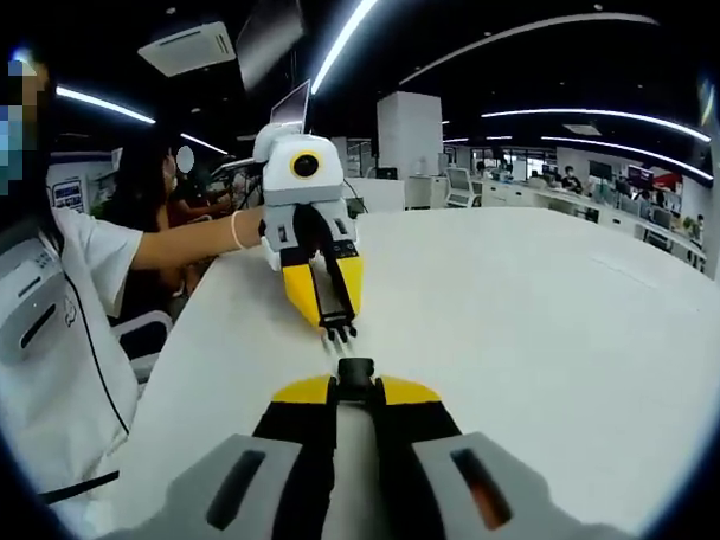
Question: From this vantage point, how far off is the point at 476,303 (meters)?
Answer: 0.20 meters

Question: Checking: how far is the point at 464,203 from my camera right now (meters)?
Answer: 3.04 meters

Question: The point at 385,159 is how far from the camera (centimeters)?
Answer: 494 centimeters

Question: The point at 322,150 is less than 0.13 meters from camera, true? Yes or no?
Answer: no

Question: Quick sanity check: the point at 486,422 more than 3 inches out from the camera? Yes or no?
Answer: yes

